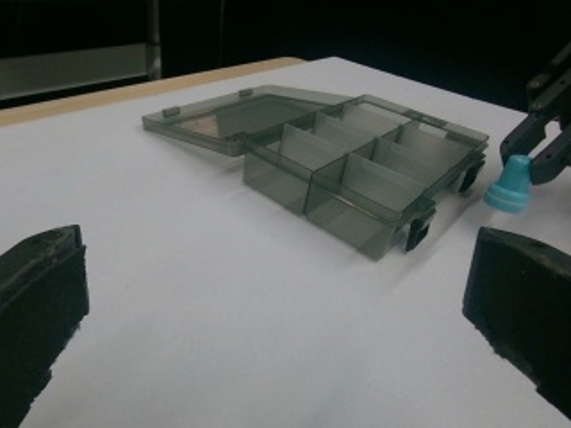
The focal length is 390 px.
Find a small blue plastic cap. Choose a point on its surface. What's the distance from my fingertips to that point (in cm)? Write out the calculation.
Where the fingertips would meet: pixel (274, 239), depth ~ 11.4 cm
Small blue plastic cap: pixel (507, 195), depth ~ 27.5 cm
Ahead = object depth - fingertip depth = 27.5 - 11.4 = 16.1 cm
Right of the fingertips ~ 18.1 cm
Down from the fingertips ~ -2.1 cm
Total distance = sqrt(ahead**2 + right**2 + down**2) = sqrt(16.1**2 + 18.1**2 + (-2.1)**2) = 24.3 cm
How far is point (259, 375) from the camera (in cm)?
18.7
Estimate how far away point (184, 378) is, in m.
0.182
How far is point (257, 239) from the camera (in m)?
0.269
